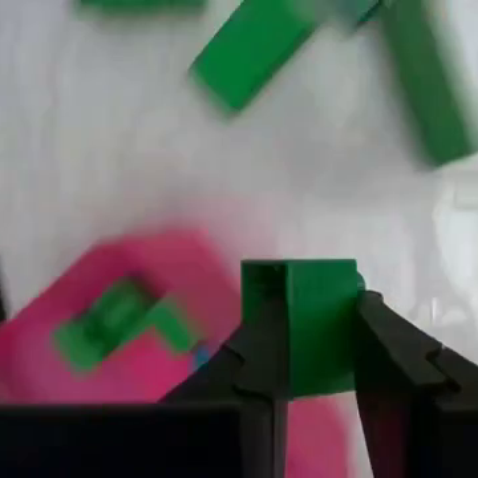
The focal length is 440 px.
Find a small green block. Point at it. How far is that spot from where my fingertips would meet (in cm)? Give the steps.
Where the fingertips would meet: at (313, 314), depth ≈ 10.9 cm
Small green block: at (302, 327), depth ≈ 9.3 cm
Ahead = object depth - fingertip depth = 9.3 - 10.9 = -1.6 cm
Right of the fingertips ≈ -0.4 cm
Down from the fingertips ≈ 0.0 cm
Distance = √(ahead² + right² + down²) = √((-1.6)² + (-0.4)² + 0.0²) = 1.6 cm
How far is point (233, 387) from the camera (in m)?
0.061
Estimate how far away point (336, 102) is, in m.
0.206
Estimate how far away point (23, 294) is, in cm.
28.8
